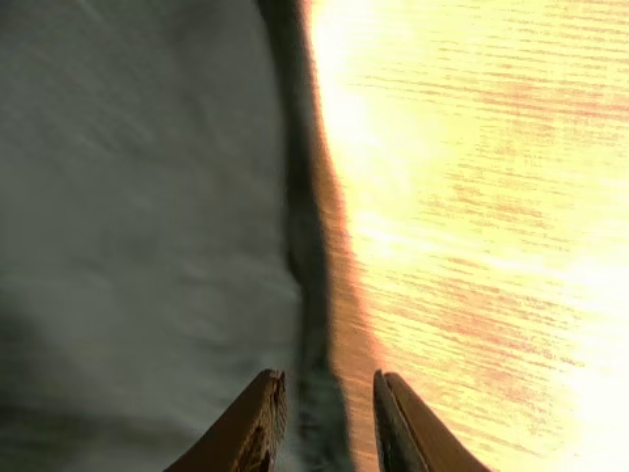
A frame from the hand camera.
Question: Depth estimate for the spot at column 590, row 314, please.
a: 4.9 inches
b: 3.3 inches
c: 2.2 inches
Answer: a: 4.9 inches

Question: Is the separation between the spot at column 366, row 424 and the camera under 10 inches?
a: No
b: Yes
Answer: b: Yes

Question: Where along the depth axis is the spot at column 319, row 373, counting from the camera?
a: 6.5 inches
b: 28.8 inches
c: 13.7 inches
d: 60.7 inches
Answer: a: 6.5 inches

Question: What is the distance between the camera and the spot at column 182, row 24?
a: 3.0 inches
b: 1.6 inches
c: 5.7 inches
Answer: c: 5.7 inches

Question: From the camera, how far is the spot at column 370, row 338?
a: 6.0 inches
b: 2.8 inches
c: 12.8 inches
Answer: a: 6.0 inches

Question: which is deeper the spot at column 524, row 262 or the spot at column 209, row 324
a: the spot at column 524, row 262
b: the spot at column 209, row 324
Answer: b: the spot at column 209, row 324

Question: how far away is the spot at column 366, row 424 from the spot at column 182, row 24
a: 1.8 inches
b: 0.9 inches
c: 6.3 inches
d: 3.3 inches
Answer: c: 6.3 inches

